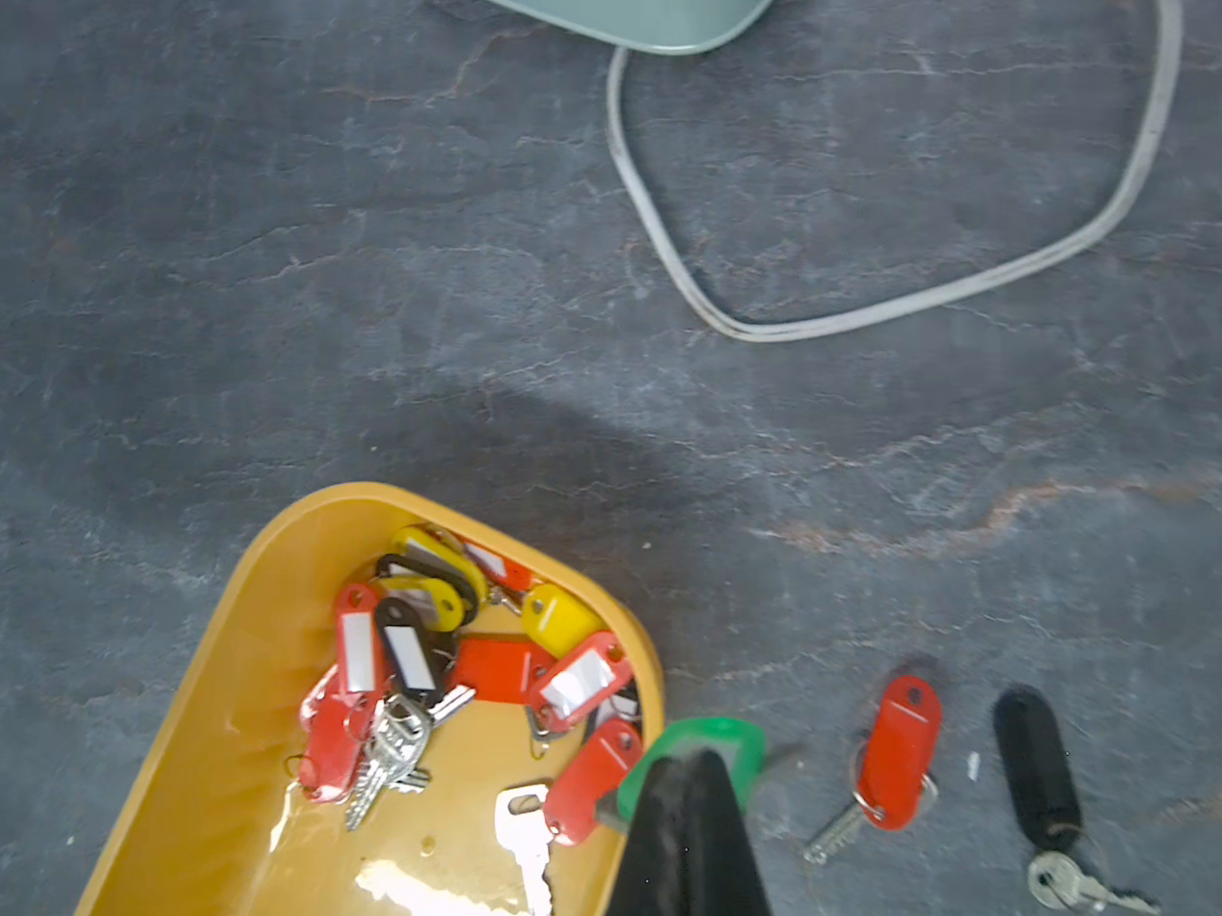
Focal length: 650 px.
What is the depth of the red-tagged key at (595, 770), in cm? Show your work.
Physical size ≈ 4.9 cm
Opposite edges: (555, 837), (626, 722)
Size in the image = √((626 − 555)² + (837 − 722)²) = 135 px
Depth = focal length × physical size ÷ size in the image = 650 × 4.9 ÷ 135 = 23.6 cm
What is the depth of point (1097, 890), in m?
0.222
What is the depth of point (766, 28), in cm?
31.7
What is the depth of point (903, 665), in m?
0.249
